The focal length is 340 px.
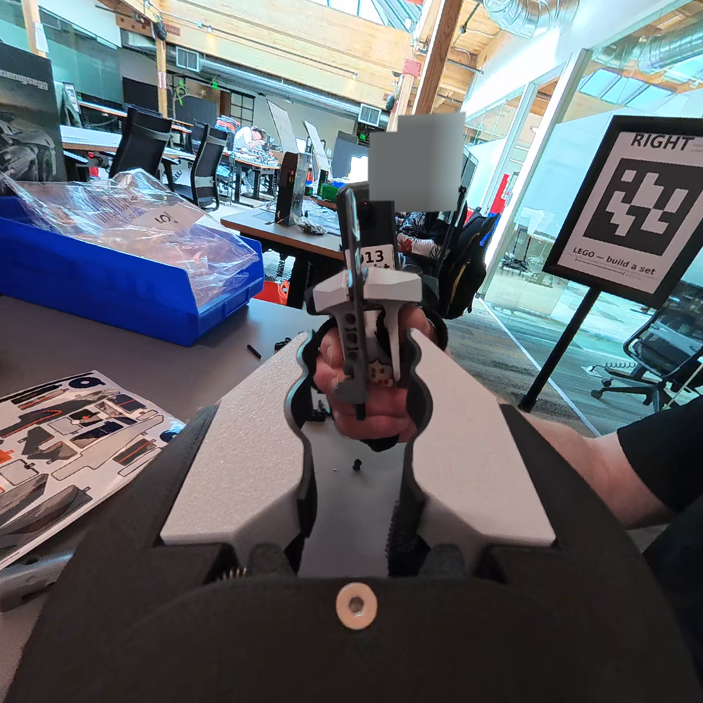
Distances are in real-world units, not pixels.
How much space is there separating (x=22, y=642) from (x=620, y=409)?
3.138 meters

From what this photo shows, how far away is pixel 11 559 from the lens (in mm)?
184

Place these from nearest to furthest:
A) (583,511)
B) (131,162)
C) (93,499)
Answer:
(583,511), (93,499), (131,162)

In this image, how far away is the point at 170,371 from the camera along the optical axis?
38.1 centimetres

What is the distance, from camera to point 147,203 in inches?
19.60

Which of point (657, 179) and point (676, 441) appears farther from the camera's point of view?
point (657, 179)

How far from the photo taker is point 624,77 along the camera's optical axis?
2976 mm

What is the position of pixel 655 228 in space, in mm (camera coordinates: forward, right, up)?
(666, 592, 235)

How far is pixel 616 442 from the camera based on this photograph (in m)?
0.355

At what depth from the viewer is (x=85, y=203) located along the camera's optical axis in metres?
0.465

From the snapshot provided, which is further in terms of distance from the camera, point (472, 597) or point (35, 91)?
point (35, 91)

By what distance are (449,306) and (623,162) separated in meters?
1.394

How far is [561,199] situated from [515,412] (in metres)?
3.901

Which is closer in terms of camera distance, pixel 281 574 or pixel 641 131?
pixel 281 574

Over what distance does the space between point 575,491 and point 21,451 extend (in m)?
0.340

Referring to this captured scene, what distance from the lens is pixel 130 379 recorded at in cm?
35.3

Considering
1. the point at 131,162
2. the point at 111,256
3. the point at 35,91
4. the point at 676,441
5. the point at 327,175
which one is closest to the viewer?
the point at 676,441

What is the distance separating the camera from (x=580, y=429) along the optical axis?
203.7 centimetres

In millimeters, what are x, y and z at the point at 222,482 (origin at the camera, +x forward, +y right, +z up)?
(71, -27, -28)

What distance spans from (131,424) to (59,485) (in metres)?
0.066

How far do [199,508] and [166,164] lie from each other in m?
3.301

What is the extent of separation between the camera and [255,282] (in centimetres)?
55.4

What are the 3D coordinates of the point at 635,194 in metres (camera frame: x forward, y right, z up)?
(0.683, 0.562, 0.307)
